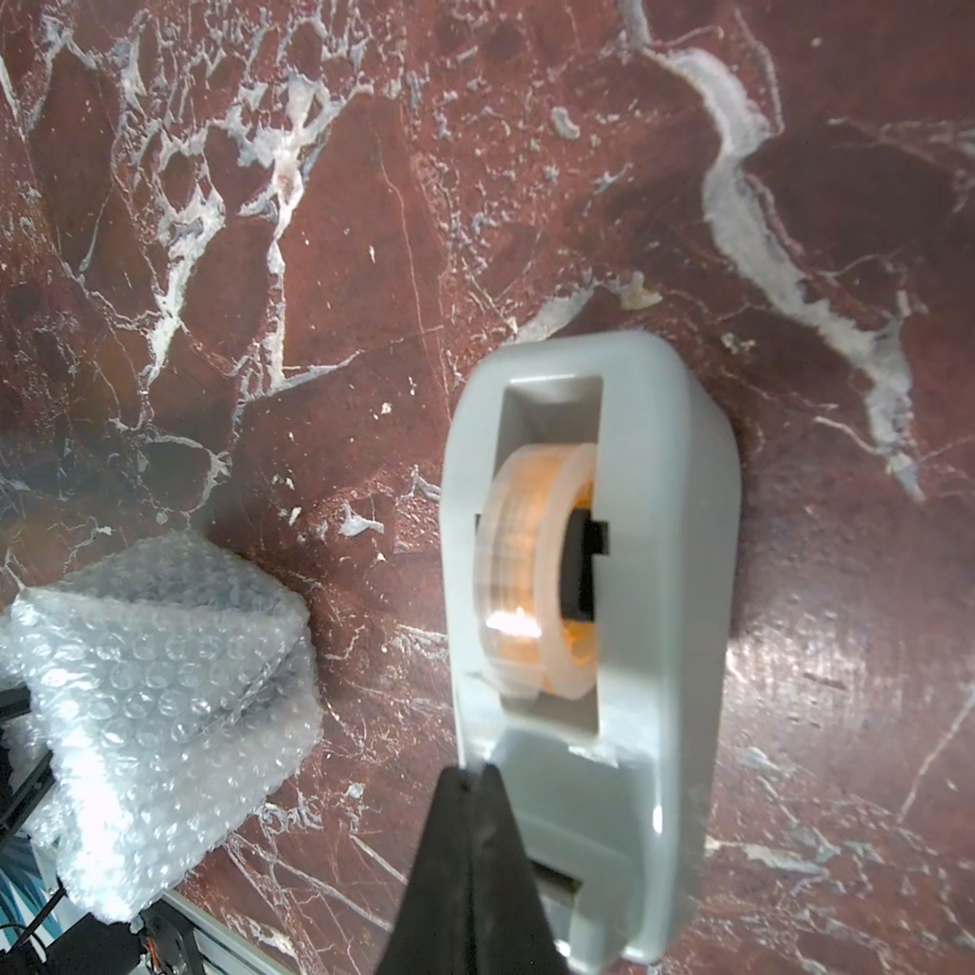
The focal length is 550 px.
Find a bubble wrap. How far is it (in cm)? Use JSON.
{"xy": [162, 655], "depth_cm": 20.3}
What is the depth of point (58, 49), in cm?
26.0
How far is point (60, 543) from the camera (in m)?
0.411
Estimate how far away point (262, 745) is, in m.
0.233
